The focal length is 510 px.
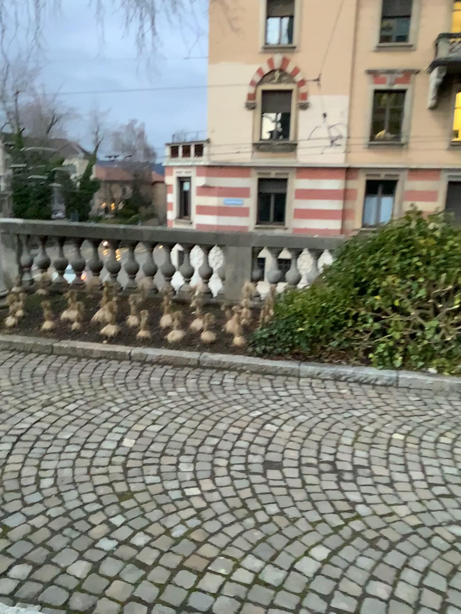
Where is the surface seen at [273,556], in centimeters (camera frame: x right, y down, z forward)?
(20, 115, 229)

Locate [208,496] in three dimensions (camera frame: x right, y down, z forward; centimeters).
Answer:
(-11, 105, 271)

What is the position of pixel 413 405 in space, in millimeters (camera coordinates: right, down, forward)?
(1456, 835, 4027)

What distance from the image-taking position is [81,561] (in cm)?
221

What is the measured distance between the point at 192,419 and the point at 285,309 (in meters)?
1.67

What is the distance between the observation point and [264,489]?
2.81 metres

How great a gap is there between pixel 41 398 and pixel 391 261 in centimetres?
324

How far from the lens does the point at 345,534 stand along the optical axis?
2.45 meters

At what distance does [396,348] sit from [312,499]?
2.32 metres

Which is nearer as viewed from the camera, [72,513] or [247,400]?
[72,513]

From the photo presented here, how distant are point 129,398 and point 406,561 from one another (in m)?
2.34

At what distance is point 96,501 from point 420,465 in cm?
193

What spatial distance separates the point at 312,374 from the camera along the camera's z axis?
182 inches

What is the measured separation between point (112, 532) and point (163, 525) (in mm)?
239

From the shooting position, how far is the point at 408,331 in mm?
4664

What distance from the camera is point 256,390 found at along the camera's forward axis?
13.8 ft

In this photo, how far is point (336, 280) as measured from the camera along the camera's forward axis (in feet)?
16.0

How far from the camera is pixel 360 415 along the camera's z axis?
3811mm

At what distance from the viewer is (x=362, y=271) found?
15.7 feet
